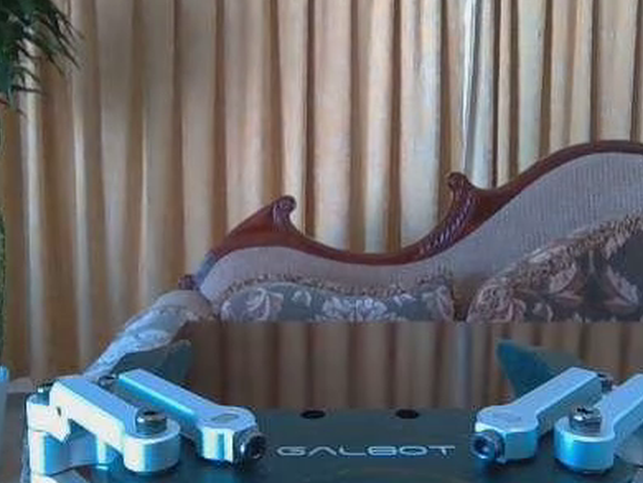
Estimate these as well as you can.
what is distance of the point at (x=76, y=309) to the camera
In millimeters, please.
About 2671 millimeters.
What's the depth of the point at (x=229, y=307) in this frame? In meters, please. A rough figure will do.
About 1.85 meters.
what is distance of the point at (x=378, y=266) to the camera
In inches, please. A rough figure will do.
About 82 inches.
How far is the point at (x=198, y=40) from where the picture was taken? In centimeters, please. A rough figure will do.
About 254 centimeters.
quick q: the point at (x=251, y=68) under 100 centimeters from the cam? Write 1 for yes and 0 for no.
0
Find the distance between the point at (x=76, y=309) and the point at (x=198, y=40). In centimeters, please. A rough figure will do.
About 120 centimeters.
